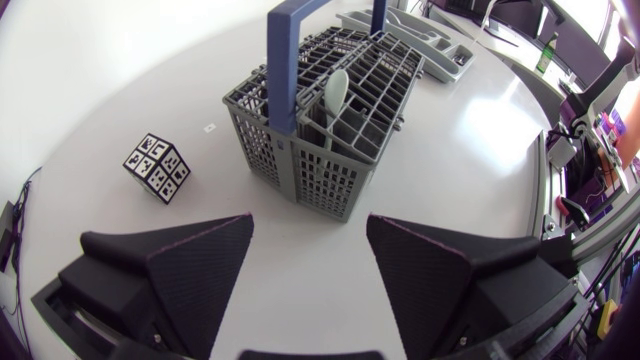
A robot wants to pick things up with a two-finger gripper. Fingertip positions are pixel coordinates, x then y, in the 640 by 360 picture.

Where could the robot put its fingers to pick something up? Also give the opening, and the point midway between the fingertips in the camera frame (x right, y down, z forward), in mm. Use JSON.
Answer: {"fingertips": [[134, 188], [184, 152]], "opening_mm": 90, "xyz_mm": [-202, 9, 253]}

